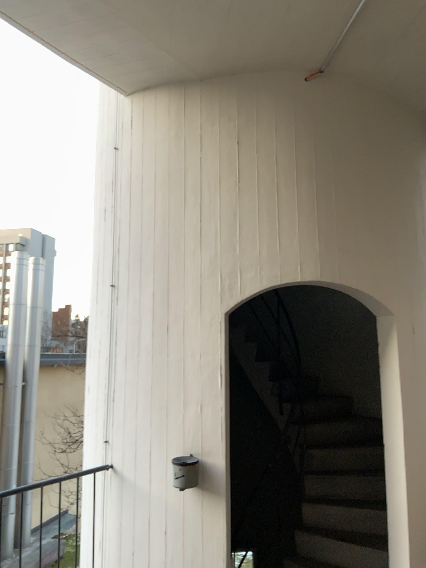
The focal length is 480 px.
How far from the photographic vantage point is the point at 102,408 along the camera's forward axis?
128 inches

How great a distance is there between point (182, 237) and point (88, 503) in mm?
1886

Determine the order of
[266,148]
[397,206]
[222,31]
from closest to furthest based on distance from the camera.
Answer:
[222,31] → [266,148] → [397,206]

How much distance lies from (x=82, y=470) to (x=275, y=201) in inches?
81.3

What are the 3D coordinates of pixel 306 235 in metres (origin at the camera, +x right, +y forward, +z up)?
(0.58, 2.92, 0.26)

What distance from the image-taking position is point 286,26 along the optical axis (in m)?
2.63

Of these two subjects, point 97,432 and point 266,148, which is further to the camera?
point 97,432

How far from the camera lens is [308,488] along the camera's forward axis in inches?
159

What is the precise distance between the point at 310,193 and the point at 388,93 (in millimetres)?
1026

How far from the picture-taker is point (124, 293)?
3.27 meters

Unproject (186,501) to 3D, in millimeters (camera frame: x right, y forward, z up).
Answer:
(-149, 2758, -1298)

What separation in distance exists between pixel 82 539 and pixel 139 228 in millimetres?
2120

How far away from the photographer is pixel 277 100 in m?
3.05

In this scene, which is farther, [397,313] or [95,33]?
[397,313]

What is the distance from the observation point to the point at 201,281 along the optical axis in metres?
2.95

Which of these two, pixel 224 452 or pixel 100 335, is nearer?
pixel 224 452

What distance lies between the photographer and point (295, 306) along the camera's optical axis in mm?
4832

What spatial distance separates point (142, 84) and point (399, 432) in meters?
2.85

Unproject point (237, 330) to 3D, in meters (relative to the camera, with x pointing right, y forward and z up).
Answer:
(0.25, 4.65, -0.52)

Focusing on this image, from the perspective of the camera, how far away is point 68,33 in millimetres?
2781

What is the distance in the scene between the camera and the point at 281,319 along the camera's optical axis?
4574 mm

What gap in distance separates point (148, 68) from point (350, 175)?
4.83ft

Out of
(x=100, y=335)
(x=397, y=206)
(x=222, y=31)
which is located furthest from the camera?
(x=100, y=335)
